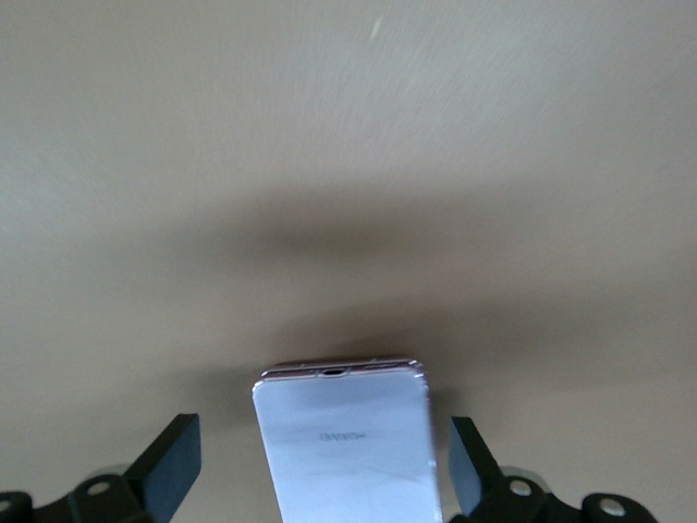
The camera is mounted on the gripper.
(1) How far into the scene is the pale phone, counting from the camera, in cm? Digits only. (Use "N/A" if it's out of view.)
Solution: 18.1
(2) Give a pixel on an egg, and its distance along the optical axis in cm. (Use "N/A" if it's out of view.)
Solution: N/A
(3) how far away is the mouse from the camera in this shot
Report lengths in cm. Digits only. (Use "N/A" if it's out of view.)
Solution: N/A
